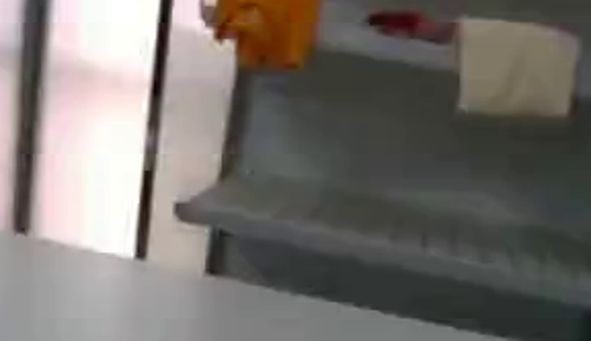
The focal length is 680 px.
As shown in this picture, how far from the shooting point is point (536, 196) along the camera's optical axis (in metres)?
1.522

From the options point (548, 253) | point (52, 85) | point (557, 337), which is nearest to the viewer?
point (548, 253)

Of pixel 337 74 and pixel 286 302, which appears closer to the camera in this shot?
pixel 286 302

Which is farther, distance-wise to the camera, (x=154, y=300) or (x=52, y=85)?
(x=52, y=85)

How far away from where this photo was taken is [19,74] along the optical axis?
204.4 centimetres

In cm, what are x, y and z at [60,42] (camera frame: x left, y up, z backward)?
(65.8, 35.3, -201.6)

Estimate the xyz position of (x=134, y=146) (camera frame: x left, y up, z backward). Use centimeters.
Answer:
(45.3, 6.1, -198.4)

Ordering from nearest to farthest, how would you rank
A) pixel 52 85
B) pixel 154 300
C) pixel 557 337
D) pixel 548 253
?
pixel 154 300 → pixel 548 253 → pixel 557 337 → pixel 52 85

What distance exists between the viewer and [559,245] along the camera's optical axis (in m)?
1.421

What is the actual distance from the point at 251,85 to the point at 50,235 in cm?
87.4

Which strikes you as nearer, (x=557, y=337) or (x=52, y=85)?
(x=557, y=337)

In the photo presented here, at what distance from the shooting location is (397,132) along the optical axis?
1578 millimetres

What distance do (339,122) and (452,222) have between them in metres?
0.354

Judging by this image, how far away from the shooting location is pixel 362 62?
1.577 meters

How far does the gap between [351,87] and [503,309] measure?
24.60 inches

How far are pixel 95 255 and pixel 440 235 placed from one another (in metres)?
0.790

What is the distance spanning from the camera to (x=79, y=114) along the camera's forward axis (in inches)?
79.73

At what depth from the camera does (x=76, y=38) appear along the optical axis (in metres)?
1.999

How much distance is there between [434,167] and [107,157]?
968mm

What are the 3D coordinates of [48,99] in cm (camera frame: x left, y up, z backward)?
(70.9, 19.7, -204.7)

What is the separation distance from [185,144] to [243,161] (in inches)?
5.83

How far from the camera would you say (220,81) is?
1.679 metres

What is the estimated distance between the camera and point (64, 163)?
2.056 m
